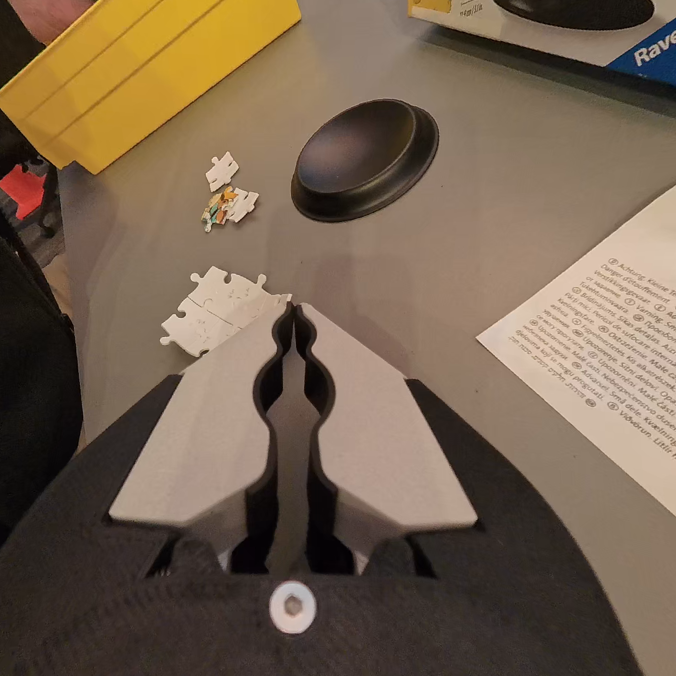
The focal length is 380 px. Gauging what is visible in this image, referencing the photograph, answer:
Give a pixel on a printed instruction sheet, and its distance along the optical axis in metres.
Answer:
(652, 356), 0.139 metres

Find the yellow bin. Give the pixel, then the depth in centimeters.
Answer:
[156,29], 31.8 centimeters

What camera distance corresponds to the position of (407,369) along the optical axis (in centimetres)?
16.7

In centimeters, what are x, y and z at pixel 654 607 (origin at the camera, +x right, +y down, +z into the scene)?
(8.2, 7.1, 11.2)

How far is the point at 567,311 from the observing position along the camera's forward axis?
155 millimetres

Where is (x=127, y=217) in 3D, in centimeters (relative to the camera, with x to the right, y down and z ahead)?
(-19.1, -10.8, 32.6)

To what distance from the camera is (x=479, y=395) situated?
15.2 cm

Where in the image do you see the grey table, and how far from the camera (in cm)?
(404, 307), 18.2 cm

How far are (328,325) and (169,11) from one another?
36.2 centimetres

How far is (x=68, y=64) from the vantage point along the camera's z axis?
1.012 feet

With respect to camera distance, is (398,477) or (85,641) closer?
(85,641)

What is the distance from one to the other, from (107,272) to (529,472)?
318 millimetres

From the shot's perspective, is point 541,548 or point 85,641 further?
point 541,548

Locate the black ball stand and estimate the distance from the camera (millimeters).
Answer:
[364, 158], 221 millimeters

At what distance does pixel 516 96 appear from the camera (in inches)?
8.50

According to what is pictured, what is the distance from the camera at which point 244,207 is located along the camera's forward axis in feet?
0.852

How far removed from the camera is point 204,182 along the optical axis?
302 mm

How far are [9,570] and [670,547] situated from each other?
0.507 ft

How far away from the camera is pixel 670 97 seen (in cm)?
18.2

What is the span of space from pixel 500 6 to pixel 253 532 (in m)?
0.264
